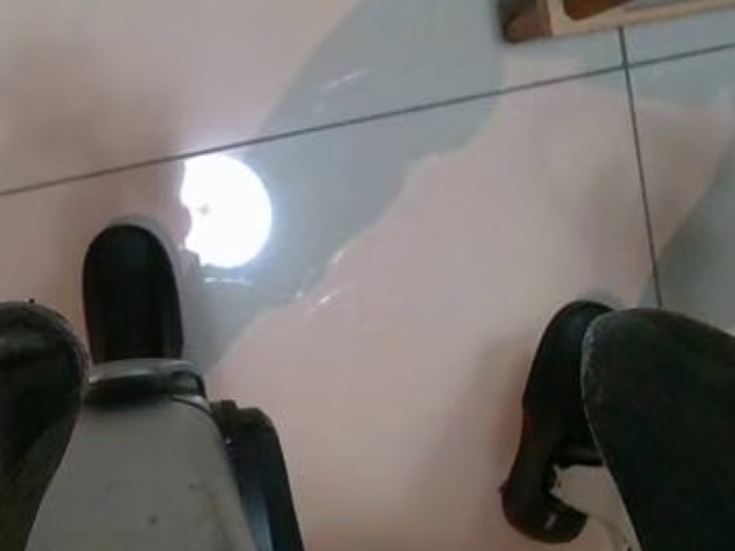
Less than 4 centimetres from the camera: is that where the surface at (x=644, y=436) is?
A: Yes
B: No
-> B
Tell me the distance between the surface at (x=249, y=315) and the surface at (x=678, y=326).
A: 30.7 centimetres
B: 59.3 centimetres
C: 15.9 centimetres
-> B
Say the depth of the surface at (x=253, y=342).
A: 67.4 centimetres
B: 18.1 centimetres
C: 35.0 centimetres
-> A
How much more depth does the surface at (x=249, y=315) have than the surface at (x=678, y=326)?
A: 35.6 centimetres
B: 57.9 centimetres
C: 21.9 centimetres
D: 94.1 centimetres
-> B
